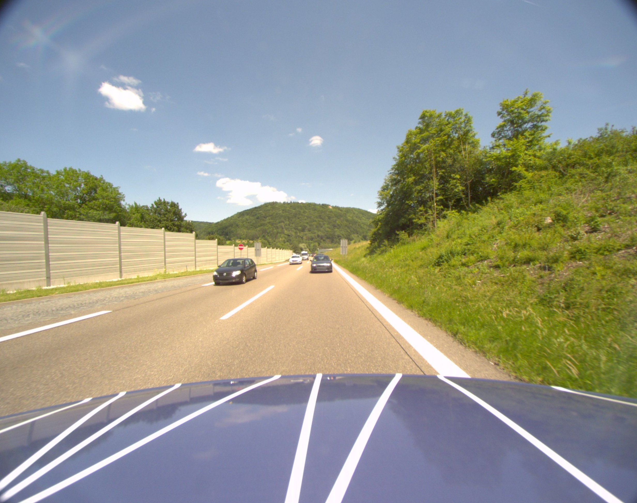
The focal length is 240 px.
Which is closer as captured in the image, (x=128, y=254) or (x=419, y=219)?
(x=128, y=254)

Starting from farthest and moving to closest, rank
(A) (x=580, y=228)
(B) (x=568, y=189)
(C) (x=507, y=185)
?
(C) (x=507, y=185) → (B) (x=568, y=189) → (A) (x=580, y=228)

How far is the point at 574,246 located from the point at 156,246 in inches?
1002

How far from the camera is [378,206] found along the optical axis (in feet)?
127

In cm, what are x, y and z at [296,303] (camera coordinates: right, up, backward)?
(-75, -176, -781)

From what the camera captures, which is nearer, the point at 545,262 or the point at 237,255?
the point at 545,262

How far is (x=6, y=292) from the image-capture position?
11.4 meters

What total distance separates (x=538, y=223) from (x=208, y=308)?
15.2 meters

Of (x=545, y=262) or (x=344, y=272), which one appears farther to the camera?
(x=344, y=272)

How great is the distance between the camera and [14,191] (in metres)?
37.0

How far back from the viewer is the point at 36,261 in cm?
1274

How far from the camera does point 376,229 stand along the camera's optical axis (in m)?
45.4

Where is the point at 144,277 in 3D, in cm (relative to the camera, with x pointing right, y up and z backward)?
(-1374, -208, -1857)

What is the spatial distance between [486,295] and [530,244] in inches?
212

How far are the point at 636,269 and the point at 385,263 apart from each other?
576 inches

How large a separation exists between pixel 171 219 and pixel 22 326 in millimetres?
54621

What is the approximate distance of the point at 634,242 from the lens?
6.59 m

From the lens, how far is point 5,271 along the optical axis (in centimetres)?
1164

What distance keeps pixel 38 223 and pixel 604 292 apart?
2290cm

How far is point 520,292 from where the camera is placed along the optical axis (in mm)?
6660

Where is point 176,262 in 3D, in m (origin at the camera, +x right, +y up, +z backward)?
(-13.49, -1.10, -22.47)

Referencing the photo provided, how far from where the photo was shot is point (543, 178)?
18.6 metres

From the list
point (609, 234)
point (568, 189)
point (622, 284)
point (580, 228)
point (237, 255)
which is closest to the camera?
point (622, 284)
